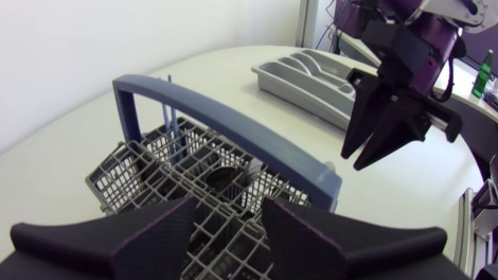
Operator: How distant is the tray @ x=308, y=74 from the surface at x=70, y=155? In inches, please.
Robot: 22.9 in
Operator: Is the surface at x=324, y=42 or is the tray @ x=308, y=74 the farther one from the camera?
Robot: the surface at x=324, y=42
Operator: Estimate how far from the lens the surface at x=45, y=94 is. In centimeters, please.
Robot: 44.0 cm
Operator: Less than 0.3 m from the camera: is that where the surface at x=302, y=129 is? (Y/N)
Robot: N
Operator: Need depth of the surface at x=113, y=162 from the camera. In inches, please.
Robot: 9.3 in
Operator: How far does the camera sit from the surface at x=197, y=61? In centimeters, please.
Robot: 75.8 cm
